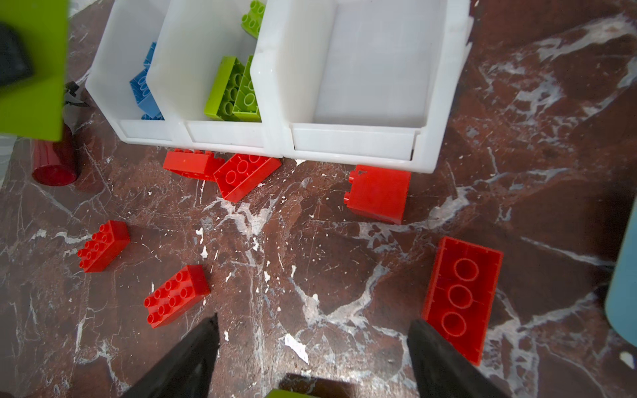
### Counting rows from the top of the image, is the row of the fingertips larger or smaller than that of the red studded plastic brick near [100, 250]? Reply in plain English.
The row number is larger for the fingertips.

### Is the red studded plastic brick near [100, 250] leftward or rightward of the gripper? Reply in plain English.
Hmm, left.

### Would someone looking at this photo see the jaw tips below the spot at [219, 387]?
No.

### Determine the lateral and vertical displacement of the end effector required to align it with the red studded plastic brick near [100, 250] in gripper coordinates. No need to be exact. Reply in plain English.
The alignment correction needed for the red studded plastic brick near [100, 250] in the gripper frame is 10 inches left and 4 inches down.

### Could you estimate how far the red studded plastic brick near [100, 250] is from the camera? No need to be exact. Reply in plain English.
The red studded plastic brick near [100, 250] sits about 11 inches away.

